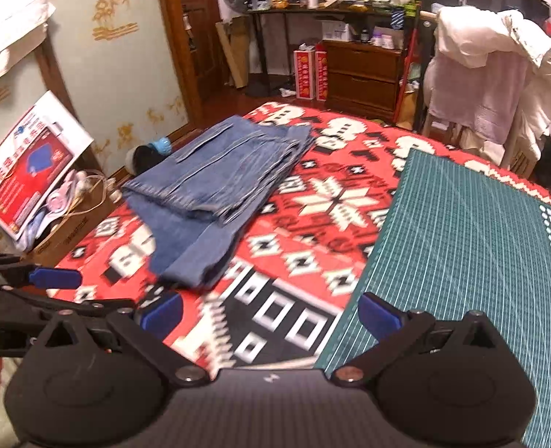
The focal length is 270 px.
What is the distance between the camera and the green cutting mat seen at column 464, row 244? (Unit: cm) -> 25.9cm
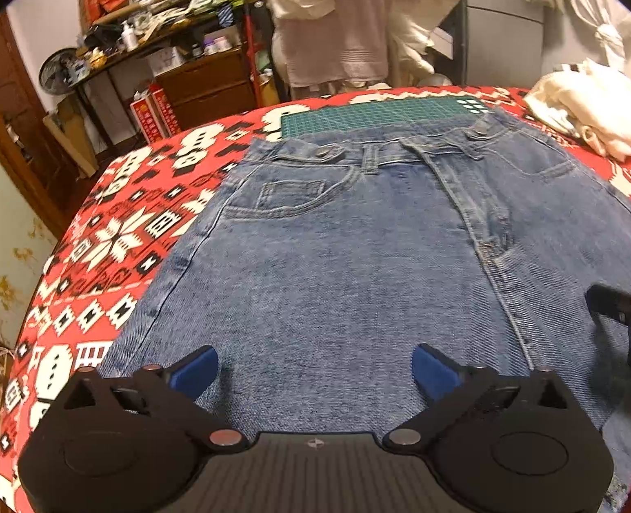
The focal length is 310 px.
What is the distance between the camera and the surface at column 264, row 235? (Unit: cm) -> 22.3cm
